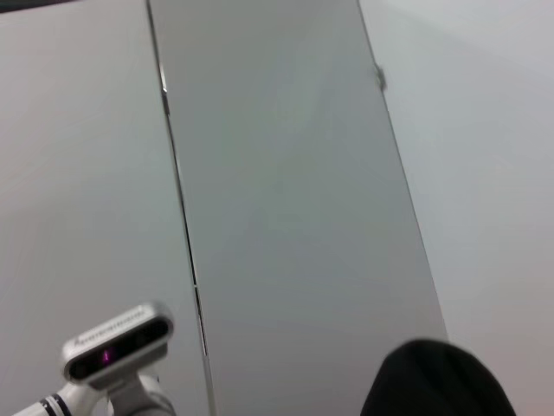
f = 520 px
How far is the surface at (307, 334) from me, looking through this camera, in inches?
31.7 in.
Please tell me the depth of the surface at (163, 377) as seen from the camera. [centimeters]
75.3 cm.
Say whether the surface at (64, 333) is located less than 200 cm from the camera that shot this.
Yes.
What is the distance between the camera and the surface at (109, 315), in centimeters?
76.5 cm.
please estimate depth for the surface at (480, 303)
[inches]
32.5 in.
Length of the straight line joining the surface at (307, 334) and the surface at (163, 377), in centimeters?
22.1 cm.
